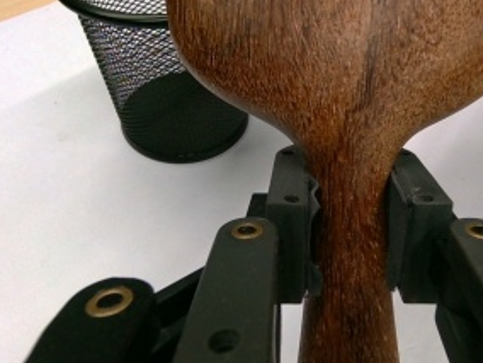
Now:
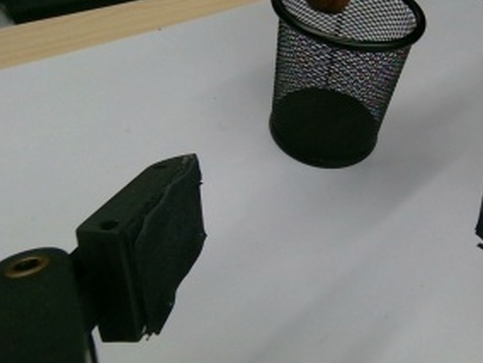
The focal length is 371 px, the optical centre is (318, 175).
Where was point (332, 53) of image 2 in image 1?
[143, 36]
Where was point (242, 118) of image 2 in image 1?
[95, 120]
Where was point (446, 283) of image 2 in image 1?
hidden
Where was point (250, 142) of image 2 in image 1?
[105, 147]
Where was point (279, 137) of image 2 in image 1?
[136, 136]
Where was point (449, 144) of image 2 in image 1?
hidden
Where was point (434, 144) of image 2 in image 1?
hidden
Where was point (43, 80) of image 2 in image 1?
out of view
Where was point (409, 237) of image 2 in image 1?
hidden
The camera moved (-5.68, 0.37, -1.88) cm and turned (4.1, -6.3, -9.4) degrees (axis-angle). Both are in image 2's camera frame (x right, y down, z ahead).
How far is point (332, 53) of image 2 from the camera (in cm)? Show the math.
Match in image 1: (143, 36)
Lens distortion: small
Corrected for the turn = (143, 36) rotated by (-4.1, 6.3, 9.4) degrees = (215, 49)
Parallax in x = 215 - 332 = -117 px
Pixels from centre = 215 - 318 = -103 px
Depth = (focal length · move right - pixels from centre · move ahead) / parallax = (371 · (-5.68) - (-103) · (-1.88)) / (-117) = (-2107.28 - 193.64) / (-117) = -2300.92 / (-117) = 19.7 cm
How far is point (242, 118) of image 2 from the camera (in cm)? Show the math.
Match in image 1: (95, 120)
Lens distortion: small
Corrected for the turn = (95, 120) rotated by (-4.1, 6.3, 9.4) degrees = (158, 119)
Parallax in x = 158 - 242 = -84 px
Pixels from centre = 158 - 318 = -160 px
Depth = (focal length · move right - pixels from centre · move ahead) / parallax = (371 · (-5.68) - (-160) · (-1.88)) / (-84) = (-2107.28 - 300.8) / (-84) = -2408.08 / (-84) = 28.7 cm
